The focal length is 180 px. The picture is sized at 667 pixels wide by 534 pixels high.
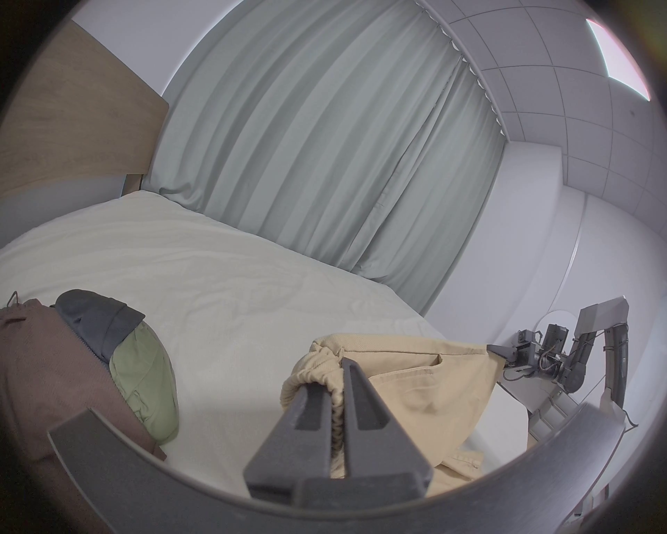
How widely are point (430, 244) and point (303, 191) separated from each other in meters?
1.294

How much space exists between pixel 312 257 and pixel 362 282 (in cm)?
40.3

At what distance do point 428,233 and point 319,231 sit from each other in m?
1.046

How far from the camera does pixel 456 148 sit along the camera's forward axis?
1.259 meters

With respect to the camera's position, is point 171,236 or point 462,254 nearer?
point 171,236

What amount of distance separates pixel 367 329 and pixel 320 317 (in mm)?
197

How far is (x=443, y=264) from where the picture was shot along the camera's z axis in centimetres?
179.8

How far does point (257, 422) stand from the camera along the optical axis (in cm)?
19.3

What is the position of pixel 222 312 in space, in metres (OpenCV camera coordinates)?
(-0.242, 0.099, 0.350)

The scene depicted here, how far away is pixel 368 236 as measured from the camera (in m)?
1.312

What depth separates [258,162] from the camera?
87.0 centimetres

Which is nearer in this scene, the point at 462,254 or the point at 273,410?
the point at 273,410

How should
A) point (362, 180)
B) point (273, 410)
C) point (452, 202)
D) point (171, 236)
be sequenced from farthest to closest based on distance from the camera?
point (452, 202)
point (362, 180)
point (171, 236)
point (273, 410)

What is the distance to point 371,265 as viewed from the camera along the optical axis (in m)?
1.463

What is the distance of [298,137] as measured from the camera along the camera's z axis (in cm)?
87.6

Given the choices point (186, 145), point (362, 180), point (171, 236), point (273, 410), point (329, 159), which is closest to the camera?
point (273, 410)

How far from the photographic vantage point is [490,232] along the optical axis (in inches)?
64.28

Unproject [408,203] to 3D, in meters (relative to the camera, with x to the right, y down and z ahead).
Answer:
(0.594, -0.508, 1.332)

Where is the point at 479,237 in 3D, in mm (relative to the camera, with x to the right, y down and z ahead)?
(1688, -347, 1718)

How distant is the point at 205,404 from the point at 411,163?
1.552 meters

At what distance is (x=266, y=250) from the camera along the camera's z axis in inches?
34.31

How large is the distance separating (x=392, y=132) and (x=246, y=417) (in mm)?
1540
